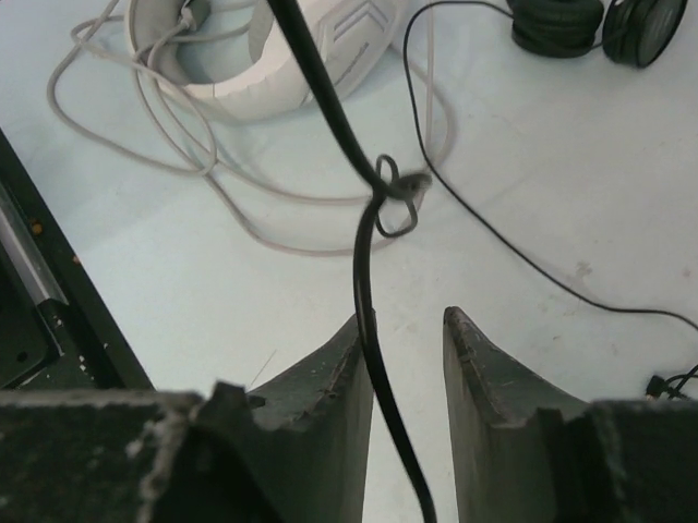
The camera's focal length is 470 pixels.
Which direction, right or left, would a robot push the small all-black on-ear headphones at (555, 24) to get it to the white headphones at (353, 26)? left
Along the gripper's pointing axis, does a displacement of 12 centimetres bring the fingertips beyond the plane level with the white headphones at (353, 26)? no
